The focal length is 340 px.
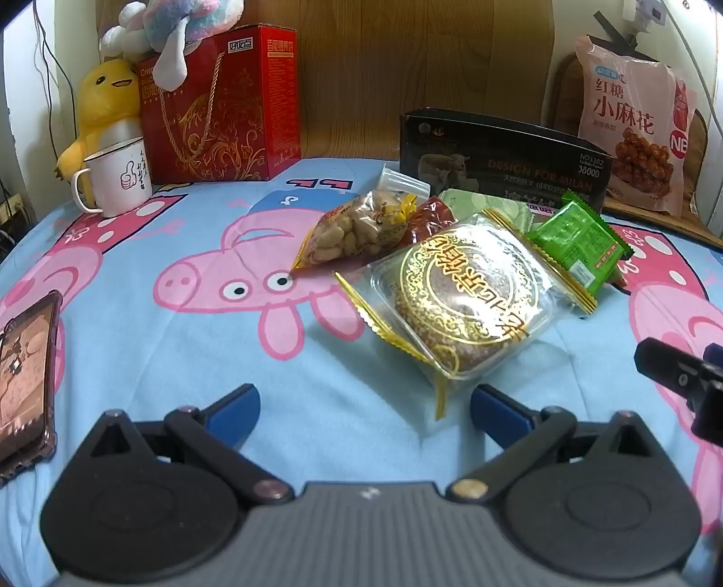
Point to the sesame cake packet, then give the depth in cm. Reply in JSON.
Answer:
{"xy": [460, 297], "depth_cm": 14.6}

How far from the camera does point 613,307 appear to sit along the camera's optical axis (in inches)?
7.65

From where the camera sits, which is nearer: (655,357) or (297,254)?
(655,357)

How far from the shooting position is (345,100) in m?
0.415

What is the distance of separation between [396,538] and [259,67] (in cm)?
40.6

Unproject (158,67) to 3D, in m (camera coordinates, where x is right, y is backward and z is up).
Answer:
(-0.243, -0.253, 0.280)

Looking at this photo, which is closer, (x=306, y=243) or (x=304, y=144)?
(x=306, y=243)

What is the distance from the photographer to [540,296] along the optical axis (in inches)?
5.78

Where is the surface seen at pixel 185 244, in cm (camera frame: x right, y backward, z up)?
(-15.7, -25.2, 5.6)

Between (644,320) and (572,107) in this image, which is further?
(572,107)

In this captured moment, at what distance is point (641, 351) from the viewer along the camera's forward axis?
0.398ft

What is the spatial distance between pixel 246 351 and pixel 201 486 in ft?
0.387

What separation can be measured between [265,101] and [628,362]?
0.413 m

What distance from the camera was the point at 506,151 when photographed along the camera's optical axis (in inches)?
10.23

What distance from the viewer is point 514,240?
6.53 inches

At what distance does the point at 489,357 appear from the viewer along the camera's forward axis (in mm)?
134

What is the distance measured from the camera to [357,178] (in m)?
0.364

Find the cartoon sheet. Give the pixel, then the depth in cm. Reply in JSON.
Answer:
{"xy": [135, 334], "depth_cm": 17.4}

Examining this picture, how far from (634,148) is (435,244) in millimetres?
405
